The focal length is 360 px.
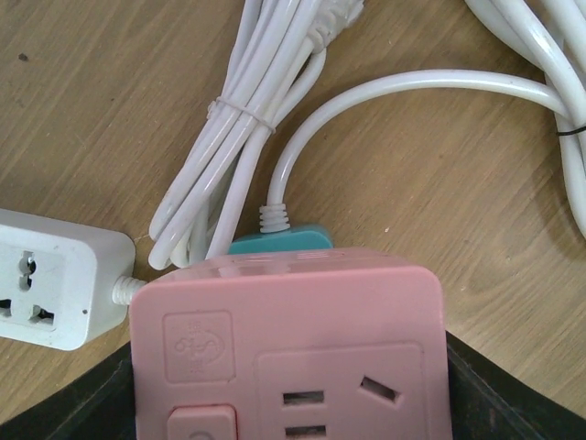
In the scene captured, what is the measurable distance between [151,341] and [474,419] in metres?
0.062

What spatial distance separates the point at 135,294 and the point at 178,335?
1.1cm

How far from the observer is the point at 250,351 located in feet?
0.222

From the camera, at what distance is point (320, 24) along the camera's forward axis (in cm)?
14.6

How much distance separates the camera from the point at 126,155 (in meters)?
0.175

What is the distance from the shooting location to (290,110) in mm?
152

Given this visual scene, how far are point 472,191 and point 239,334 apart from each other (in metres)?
0.139

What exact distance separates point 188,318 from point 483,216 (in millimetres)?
147

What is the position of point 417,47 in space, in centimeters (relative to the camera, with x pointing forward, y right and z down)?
(16.3, 5.6, -8.0)

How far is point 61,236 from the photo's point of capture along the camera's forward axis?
150mm

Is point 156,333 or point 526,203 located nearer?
point 156,333

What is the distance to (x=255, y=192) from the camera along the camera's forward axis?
0.564 ft

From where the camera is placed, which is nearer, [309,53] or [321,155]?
[309,53]

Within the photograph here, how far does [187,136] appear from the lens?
0.567 feet

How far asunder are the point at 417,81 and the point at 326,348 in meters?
0.123

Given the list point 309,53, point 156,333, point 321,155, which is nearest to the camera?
point 156,333

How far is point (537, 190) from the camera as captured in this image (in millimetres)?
163

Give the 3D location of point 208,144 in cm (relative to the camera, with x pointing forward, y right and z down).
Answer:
(13.7, -3.3, -3.0)

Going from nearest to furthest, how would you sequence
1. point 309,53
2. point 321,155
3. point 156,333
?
point 156,333
point 309,53
point 321,155

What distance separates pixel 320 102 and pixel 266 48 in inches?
1.66

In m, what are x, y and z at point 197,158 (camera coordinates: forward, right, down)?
(0.137, -0.037, -0.024)

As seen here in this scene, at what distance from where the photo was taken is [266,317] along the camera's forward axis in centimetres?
6.8

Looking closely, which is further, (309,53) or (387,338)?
(309,53)
